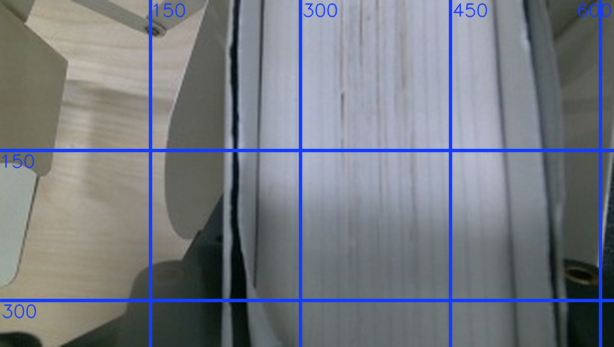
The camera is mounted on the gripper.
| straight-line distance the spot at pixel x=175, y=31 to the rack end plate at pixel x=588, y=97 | 25.2 cm |
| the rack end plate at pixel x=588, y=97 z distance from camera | 11.4 cm |
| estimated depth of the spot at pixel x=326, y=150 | 6.8 cm |
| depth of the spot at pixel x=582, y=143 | 11.0 cm |
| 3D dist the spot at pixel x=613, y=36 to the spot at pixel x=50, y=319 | 30.2 cm |
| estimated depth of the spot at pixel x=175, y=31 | 28.4 cm |
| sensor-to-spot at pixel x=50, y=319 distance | 24.7 cm |
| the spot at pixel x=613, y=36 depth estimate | 11.1 cm |
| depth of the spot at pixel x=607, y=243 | 90.1 cm |
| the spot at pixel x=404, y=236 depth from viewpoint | 6.5 cm |
